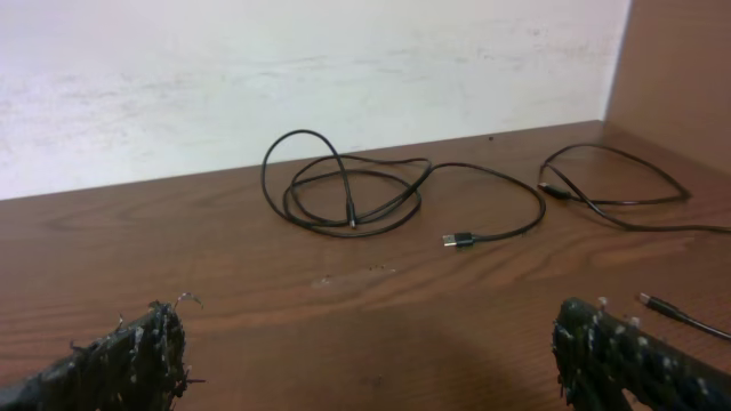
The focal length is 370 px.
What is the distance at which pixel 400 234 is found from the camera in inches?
16.43

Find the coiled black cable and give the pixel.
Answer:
[343, 194]

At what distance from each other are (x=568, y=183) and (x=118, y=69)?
0.615 meters

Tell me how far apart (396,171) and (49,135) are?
492mm

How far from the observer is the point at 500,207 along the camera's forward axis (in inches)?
17.81

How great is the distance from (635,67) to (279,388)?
692 mm

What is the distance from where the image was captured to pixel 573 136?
622 millimetres

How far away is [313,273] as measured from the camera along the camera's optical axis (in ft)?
1.214

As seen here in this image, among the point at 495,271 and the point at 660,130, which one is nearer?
the point at 495,271

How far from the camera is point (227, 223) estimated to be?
456mm

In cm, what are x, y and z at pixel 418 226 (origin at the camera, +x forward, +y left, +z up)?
(42.8, -6.5, -2.6)

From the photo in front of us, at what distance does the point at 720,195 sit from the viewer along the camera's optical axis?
1.445 ft

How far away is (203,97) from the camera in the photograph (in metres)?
0.527

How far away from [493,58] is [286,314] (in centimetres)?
49.6

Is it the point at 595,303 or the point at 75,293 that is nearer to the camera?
the point at 595,303

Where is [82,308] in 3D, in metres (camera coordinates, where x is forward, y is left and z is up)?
(0.346, 0.263, -0.099)

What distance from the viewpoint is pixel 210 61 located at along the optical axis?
1.660 ft

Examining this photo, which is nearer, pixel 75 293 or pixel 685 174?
pixel 75 293
